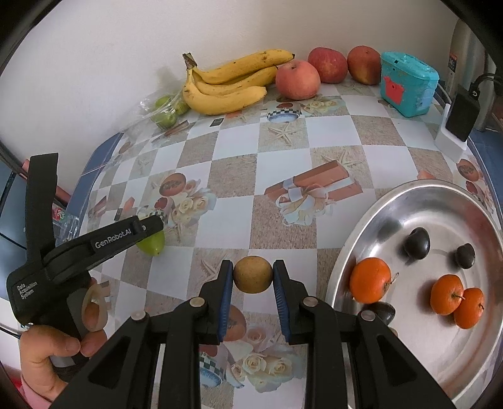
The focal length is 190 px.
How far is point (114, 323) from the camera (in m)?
0.201
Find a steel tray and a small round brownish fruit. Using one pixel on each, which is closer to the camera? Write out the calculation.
Steel tray: at (361, 238), depth ≈ 13.2 cm
Small round brownish fruit: at (253, 274), depth ≈ 11.0 cm
Comparison: 11.0 < 13.2
Closer to the camera: small round brownish fruit
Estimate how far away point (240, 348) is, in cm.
14.9
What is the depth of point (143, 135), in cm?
39.5
